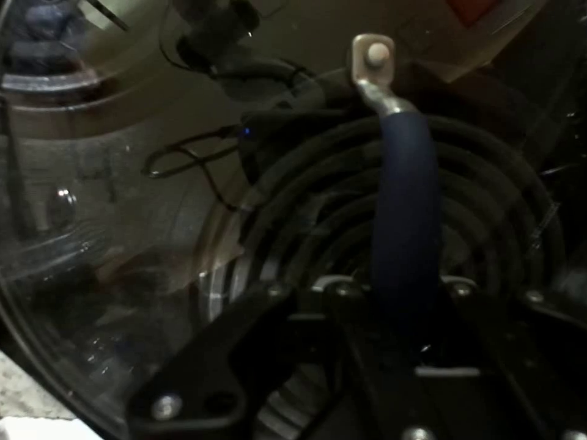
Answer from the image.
### which one is more distant the dark-blue lid handle at pixel <408, 201> or the point at <16, 127>
The point at <16, 127>

### Give me the range from the camera to the point at <400, 383>. Answer in centimeters.
8.2 centimetres

### Estimate the distance between the camera and the point at <43, 290>. Answer in centimeters.
21.0 centimetres

### camera to the point at <421, 85> distance pls
Answer in centimeters.
21.0 centimetres

